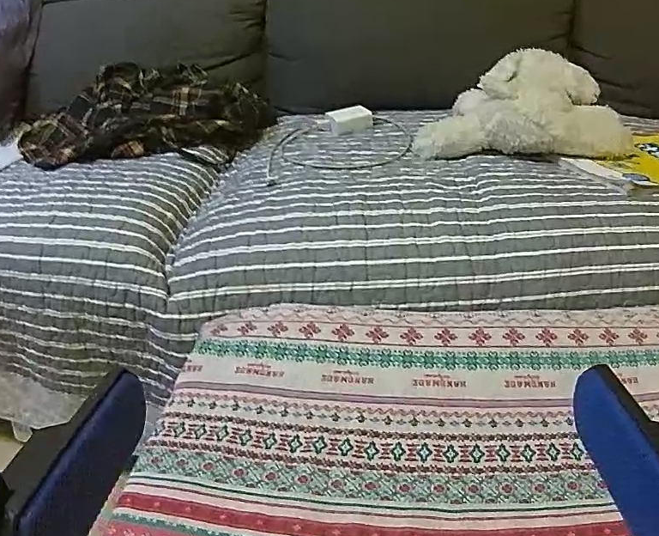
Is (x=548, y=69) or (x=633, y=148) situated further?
(x=548, y=69)

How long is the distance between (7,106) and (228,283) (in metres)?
0.777

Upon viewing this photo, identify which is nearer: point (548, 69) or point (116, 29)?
point (548, 69)

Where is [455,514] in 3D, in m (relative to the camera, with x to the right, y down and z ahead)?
(0.076, 0.154, 0.298)

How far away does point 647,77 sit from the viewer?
0.802m

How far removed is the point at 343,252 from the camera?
0.503m

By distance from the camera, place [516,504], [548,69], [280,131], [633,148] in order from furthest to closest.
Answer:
[280,131] → [548,69] → [633,148] → [516,504]

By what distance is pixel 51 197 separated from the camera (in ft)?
2.009

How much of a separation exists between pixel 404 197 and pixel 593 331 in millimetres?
242

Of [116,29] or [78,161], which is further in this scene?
[116,29]

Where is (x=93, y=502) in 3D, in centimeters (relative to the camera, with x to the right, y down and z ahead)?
(-4.6, 4.6, 8.9)

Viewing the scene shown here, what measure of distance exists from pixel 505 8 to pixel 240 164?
1.792ft

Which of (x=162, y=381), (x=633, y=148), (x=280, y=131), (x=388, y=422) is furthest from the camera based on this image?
(x=280, y=131)

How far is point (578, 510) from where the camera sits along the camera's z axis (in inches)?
11.18

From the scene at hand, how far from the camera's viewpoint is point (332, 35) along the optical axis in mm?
882

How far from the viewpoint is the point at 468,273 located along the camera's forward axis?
47.7 centimetres

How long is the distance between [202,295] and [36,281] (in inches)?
8.57

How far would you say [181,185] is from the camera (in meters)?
0.672

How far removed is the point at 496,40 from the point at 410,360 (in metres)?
0.668

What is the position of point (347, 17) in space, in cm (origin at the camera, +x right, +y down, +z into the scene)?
(2.9, -44.6, 87.3)

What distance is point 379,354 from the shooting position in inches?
16.77

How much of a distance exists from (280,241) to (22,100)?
2.671 feet

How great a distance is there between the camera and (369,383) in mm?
403
